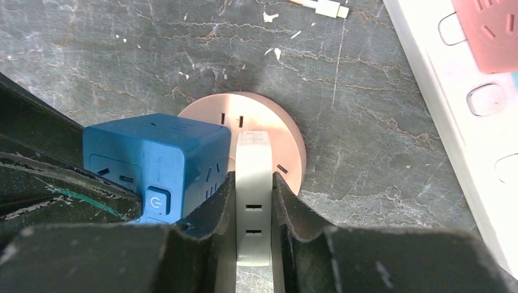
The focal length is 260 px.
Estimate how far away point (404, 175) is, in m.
0.186
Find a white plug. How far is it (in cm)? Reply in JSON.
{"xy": [254, 159], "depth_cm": 11.7}
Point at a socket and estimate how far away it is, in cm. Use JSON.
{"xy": [240, 110], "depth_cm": 17.1}
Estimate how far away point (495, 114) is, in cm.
14.1
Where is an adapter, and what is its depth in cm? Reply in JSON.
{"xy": [159, 152], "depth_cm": 12.3}
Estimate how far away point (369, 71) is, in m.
0.178
